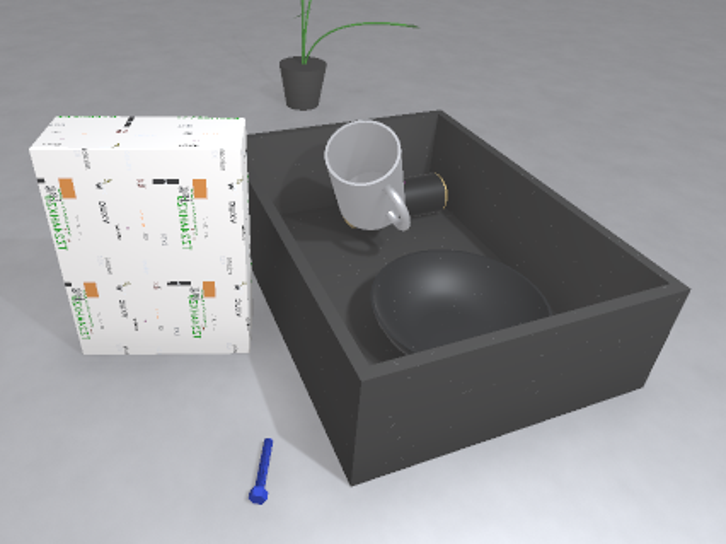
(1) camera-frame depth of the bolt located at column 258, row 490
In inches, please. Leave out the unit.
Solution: 17.7
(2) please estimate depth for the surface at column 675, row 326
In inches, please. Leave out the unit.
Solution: 25.9
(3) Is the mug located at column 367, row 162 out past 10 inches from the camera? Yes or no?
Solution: Yes
